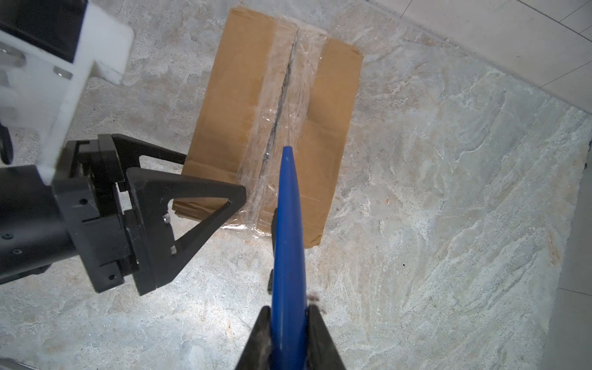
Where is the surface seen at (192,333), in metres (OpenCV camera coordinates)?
(-0.137, 0.185, 0.309)

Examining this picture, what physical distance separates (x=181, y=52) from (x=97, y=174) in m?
0.303

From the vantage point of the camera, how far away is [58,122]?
10.6cm

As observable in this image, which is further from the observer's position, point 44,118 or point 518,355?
point 518,355

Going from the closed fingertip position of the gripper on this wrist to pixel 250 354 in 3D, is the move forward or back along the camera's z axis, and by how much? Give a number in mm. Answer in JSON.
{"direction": "back", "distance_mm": 35}

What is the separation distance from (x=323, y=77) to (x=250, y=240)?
23.2 cm

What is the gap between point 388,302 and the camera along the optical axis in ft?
1.107

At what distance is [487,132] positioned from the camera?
1.241 ft

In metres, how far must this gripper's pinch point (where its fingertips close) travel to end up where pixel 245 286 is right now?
0.246

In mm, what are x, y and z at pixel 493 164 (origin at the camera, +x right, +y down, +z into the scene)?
(375, -60, 374)

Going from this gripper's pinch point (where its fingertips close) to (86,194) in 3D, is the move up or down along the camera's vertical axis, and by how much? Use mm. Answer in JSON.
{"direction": "up", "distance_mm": 53}

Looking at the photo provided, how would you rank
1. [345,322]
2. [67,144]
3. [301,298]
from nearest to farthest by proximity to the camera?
1. [301,298]
2. [67,144]
3. [345,322]

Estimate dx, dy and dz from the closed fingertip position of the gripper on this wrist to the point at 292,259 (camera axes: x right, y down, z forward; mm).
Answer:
(4, -28, -9)

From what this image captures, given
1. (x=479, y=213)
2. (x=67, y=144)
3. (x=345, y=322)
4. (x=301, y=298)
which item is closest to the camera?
(x=301, y=298)

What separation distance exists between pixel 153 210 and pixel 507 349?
555mm

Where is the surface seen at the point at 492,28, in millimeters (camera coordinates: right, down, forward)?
(363, -282, 366)

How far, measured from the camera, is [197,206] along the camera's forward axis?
17.0 cm

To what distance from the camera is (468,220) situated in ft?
1.184

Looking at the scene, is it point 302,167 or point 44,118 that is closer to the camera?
point 44,118

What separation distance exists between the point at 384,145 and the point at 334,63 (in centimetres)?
21.1

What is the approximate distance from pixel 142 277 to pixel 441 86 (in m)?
0.505

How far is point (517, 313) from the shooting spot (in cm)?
35.5

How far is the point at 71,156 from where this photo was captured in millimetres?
119

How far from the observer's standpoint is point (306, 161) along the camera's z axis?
0.185 metres

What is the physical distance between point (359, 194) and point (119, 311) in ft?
1.318

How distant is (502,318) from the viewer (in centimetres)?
35.2

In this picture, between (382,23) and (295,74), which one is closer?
(295,74)
